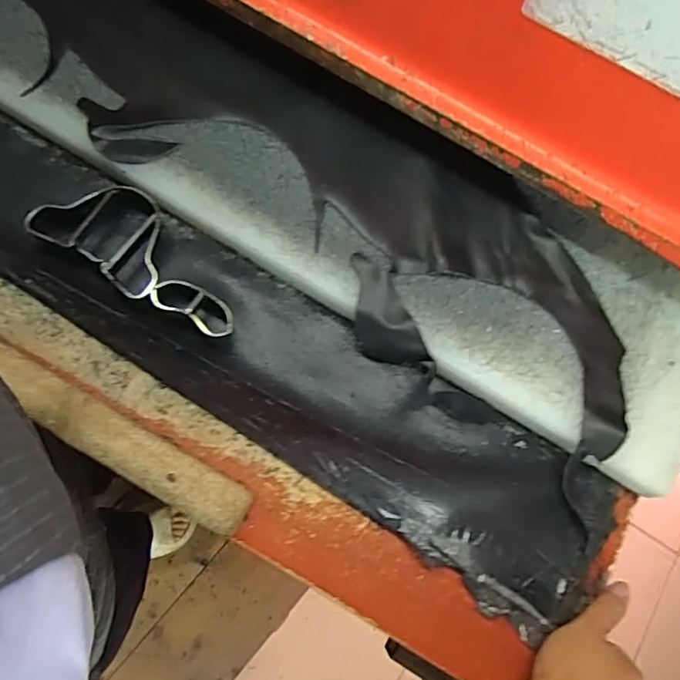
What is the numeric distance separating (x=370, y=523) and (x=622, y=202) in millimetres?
348

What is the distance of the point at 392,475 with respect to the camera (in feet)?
1.575

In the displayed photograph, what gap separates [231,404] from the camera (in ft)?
1.574

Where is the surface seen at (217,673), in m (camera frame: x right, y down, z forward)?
(-0.268, 0.730, 1.208)

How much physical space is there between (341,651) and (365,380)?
111.5cm

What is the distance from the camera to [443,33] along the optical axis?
1.481 feet

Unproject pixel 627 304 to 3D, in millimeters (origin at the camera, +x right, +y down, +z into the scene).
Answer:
(272, -34, 523)

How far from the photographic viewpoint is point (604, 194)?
47.2 cm

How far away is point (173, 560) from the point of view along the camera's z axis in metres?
1.242

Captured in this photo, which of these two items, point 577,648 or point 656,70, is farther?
point 577,648

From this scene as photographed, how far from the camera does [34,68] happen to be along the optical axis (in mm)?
527

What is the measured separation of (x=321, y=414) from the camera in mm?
500

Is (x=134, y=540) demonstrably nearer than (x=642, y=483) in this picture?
No

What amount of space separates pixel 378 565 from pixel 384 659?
3.507 feet

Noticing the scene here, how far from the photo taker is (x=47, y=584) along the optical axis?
0.892 ft

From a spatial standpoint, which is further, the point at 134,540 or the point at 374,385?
the point at 134,540

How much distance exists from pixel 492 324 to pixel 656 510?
1.405 metres

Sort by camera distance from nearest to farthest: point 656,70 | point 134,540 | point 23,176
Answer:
1. point 656,70
2. point 23,176
3. point 134,540

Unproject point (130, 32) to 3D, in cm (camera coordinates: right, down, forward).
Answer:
(-21.8, -32.0, 57.4)

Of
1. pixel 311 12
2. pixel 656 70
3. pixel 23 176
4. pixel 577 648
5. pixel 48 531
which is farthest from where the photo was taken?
pixel 23 176

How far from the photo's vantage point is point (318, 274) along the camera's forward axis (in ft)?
1.658

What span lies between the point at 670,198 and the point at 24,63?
0.611 meters

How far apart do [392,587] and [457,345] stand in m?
0.214
